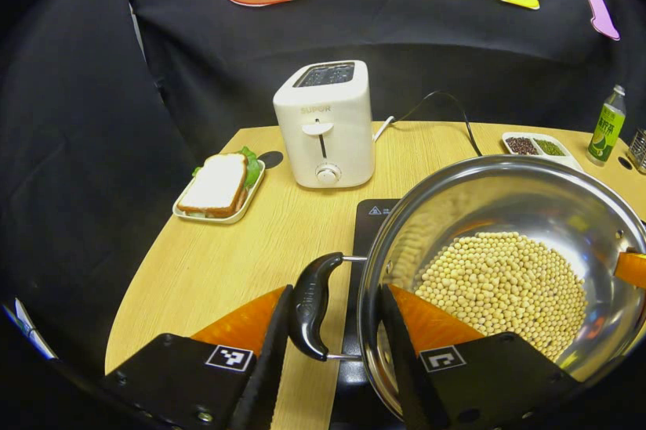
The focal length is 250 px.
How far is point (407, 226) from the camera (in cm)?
16.0
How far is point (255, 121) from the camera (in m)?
0.591
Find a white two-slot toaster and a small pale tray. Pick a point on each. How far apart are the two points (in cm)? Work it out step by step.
White two-slot toaster: pixel (324, 97), depth ≈ 26.3 cm
Small pale tray: pixel (233, 218), depth ≈ 31.0 cm
Gap across the image ≈ 20.6 cm
Depth gap = 31.0 - 26.3 = 4.7 cm
Total distance = √(gap across the image² + depth gap²) = √(20.6² + 4.7²) = 21.1 cm
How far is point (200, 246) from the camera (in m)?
0.290
